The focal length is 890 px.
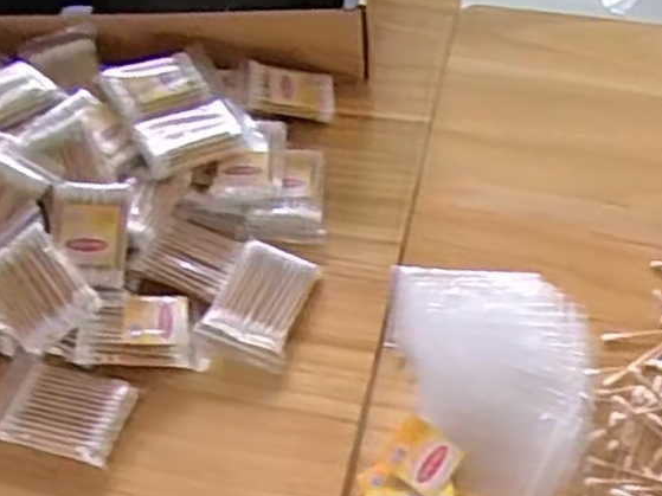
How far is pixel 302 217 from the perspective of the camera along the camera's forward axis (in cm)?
69.3

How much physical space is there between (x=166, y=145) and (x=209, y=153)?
0.03 metres

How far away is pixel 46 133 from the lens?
0.68m

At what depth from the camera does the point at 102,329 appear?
61.2 cm

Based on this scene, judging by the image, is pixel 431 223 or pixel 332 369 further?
pixel 431 223

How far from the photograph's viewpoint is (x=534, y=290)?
634 mm

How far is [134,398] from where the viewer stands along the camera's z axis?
1.989ft

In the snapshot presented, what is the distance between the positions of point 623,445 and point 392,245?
8.78 inches

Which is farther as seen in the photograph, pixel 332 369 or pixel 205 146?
pixel 205 146

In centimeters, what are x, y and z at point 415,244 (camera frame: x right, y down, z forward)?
(6.5, -0.3, 68.7)

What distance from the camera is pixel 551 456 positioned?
56.0 cm

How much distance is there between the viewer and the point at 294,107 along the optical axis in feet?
2.48

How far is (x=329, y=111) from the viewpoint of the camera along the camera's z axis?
765 mm

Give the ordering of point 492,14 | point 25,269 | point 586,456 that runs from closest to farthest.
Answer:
1. point 586,456
2. point 25,269
3. point 492,14

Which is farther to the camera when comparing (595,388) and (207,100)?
(207,100)

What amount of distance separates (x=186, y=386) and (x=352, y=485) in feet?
0.44

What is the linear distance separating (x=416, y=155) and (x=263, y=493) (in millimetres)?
311

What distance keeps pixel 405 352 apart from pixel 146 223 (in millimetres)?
211

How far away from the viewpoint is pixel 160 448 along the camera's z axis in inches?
23.17

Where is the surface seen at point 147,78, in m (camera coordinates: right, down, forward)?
(-0.147, -0.136, 0.717)

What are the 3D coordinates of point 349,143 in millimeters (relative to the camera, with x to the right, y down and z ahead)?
(16, -88, 746)

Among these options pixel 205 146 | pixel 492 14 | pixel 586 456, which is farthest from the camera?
pixel 492 14

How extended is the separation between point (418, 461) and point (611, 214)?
0.28m
